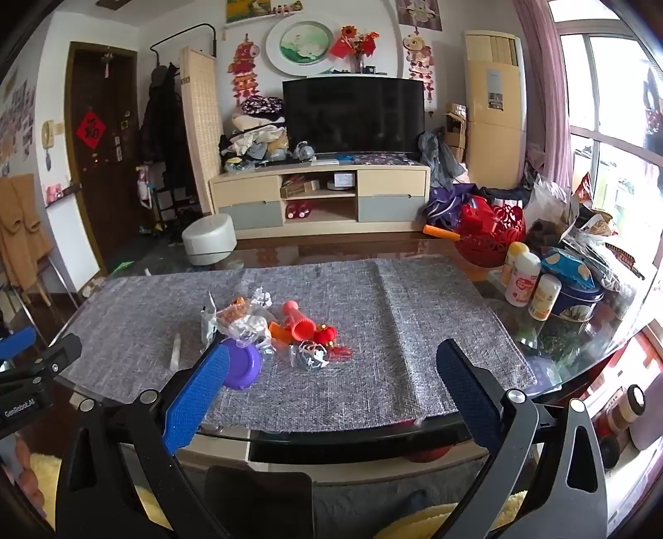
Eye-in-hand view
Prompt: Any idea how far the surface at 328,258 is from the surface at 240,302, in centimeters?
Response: 27.9cm

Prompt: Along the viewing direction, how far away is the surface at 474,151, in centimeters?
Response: 154.1cm

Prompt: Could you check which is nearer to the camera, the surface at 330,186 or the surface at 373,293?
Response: the surface at 373,293

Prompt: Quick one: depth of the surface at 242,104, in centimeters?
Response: 158.9cm

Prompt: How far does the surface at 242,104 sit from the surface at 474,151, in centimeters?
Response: 181.5cm

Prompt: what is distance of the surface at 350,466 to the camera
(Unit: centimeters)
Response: 46.5cm

